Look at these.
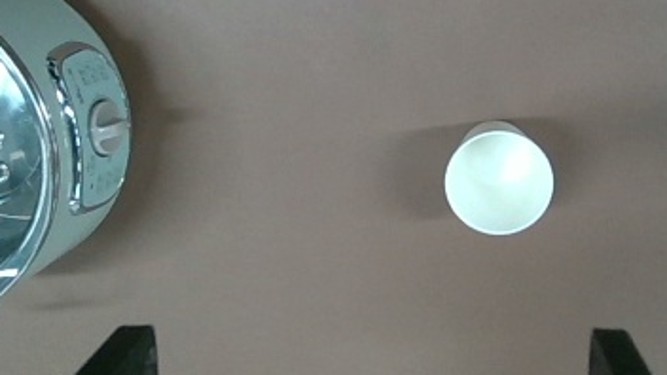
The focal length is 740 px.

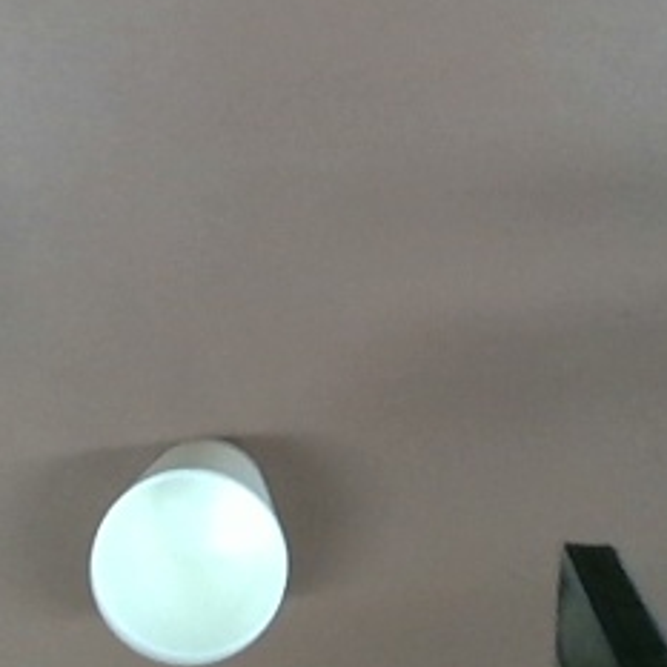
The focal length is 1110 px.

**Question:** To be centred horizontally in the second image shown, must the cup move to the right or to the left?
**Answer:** Right

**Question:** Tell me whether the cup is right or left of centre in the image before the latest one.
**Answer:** Right

